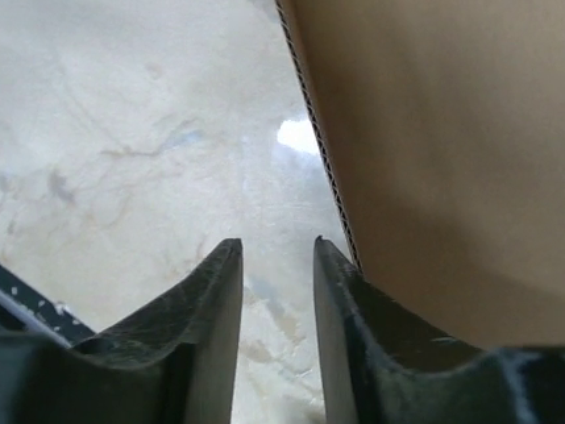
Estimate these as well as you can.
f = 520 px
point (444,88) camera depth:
15.0 cm.
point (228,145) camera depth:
20.0 cm.
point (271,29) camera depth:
17.8 cm.
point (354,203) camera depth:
17.4 cm.
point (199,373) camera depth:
7.4 cm.
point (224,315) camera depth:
10.5 cm.
